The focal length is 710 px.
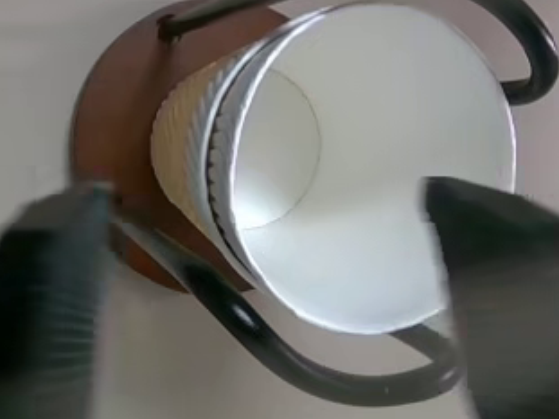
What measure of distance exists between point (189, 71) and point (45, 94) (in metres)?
0.049

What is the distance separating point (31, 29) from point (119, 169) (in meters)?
0.055

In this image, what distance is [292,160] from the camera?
23.8cm

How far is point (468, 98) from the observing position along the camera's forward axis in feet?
0.552

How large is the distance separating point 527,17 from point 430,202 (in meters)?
0.083

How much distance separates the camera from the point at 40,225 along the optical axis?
8.1 cm

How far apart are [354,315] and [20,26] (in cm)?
14.3

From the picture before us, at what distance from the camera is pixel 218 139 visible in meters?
0.149

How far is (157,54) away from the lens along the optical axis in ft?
0.763

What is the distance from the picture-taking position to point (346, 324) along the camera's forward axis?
0.155 metres

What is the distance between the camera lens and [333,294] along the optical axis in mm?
170

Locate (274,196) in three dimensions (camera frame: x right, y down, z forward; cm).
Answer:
(-0.2, -0.4, 23.8)

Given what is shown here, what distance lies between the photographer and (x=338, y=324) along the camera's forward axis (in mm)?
154

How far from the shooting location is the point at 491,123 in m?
0.168

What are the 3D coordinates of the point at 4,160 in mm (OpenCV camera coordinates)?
(-90, -16, 225)

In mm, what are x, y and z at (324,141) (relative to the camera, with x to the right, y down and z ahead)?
(14, -22, 235)
